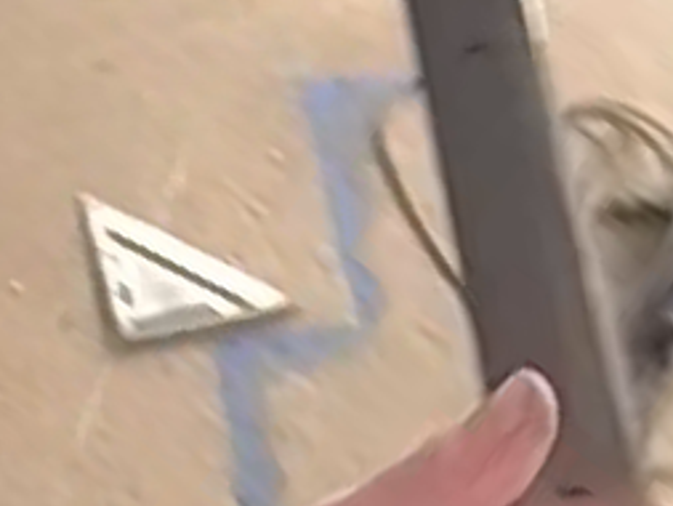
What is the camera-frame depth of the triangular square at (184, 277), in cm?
172.7
